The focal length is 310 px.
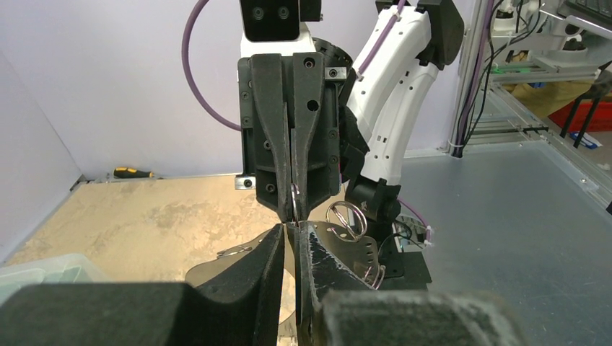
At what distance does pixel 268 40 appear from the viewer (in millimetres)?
230

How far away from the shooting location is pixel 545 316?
45.5 centimetres

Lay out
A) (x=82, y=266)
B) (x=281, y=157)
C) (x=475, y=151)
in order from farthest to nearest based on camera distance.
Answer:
(x=475, y=151) > (x=82, y=266) > (x=281, y=157)

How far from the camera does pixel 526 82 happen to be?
1.150 meters

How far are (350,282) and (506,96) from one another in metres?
1.204

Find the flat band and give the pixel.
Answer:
(346, 245)

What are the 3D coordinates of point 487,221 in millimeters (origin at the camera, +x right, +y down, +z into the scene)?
(351, 91, 611)

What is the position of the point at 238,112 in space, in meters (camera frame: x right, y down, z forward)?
(-0.180, -0.158, 0.772)

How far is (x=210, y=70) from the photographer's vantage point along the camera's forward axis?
71.0 cm

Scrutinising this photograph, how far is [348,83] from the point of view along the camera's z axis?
332 mm

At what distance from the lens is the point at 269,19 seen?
221mm

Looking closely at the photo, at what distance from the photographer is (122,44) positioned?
67.7cm

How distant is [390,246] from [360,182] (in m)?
0.151

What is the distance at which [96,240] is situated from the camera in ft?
2.166

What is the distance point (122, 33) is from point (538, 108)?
4.767ft

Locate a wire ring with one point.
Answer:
(346, 216)

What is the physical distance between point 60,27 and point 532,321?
1.036 meters

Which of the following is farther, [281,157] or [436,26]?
[436,26]

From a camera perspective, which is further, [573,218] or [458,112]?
[458,112]
